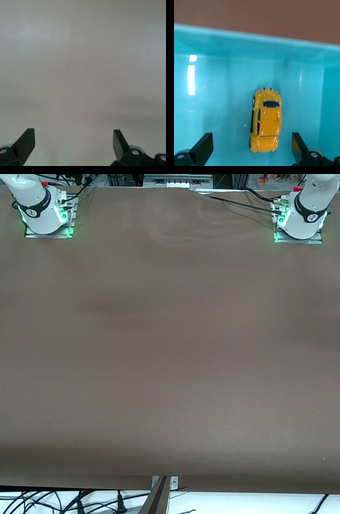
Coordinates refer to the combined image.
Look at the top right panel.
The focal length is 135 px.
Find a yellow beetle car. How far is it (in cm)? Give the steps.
Pixel: (265, 120)
Edge pixels: (263, 152), (269, 89)
Span in the image = √((269 − 263)² + (152 − 89)²) = 63 px
Actual span ≈ 9.6 cm
Distance from the camera = focal length × actual span ÷ span in the image = 135 × 9.6 ÷ 63 = 20.6 cm
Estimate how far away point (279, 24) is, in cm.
23.0
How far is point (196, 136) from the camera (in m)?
0.207
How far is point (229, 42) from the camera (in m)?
0.136
